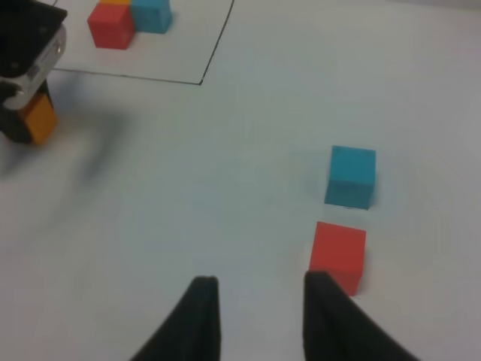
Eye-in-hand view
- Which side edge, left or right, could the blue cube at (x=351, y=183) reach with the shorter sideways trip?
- right
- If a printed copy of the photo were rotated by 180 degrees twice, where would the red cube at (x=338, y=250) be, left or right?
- right
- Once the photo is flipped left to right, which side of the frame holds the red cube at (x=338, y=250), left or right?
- left
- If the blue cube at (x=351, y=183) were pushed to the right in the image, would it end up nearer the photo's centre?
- no
